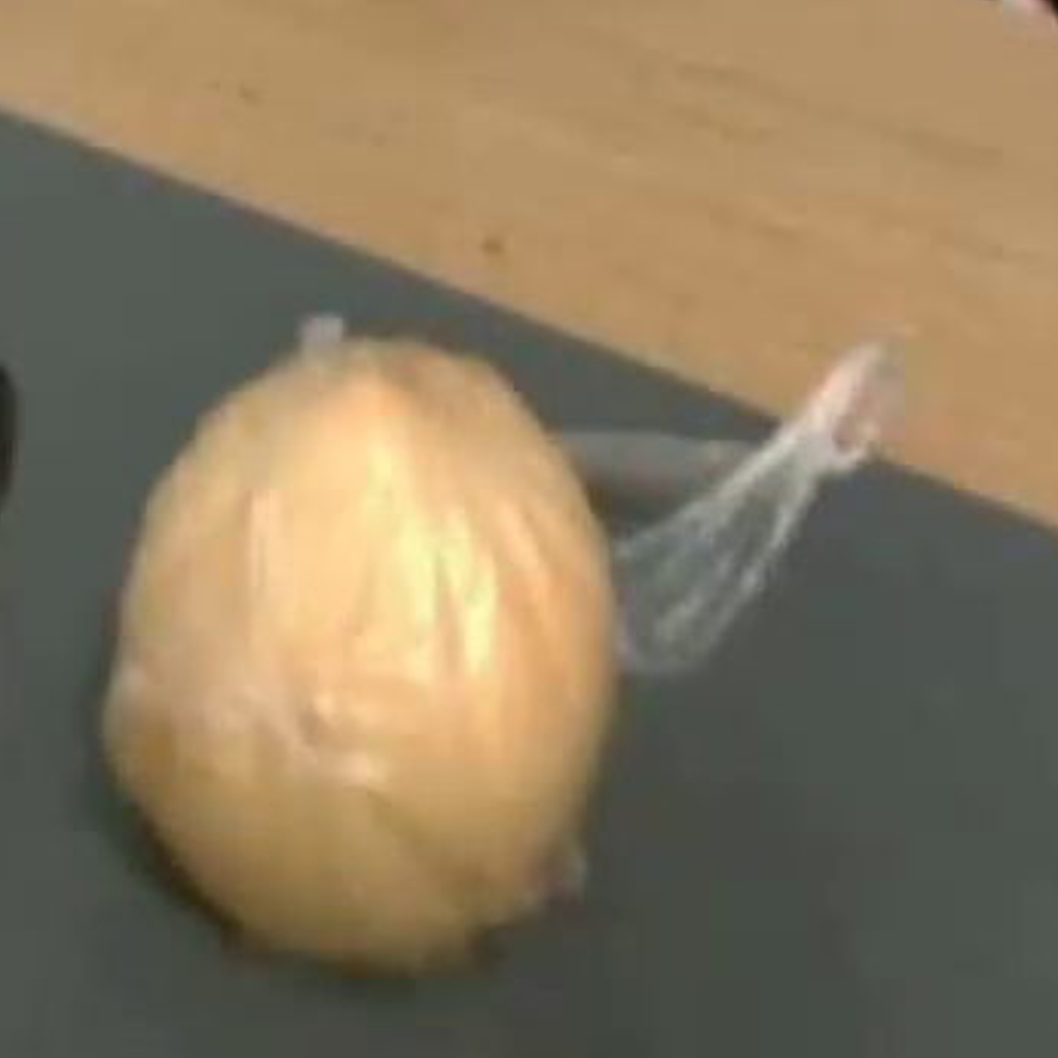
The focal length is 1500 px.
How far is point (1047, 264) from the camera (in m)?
0.399
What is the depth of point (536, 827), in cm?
21.2
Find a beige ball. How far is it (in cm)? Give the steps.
Location: (365, 625)
Edges: (127, 591), (611, 712)
Size in the image = √((611 - 127)² + (712 - 591)²) = 499 px
True size ≈ 7.1 cm
Distance from the camera = focal length · true size / size in the image = 1500 · 7.1 / 499 = 21.3 cm
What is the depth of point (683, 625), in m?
0.281
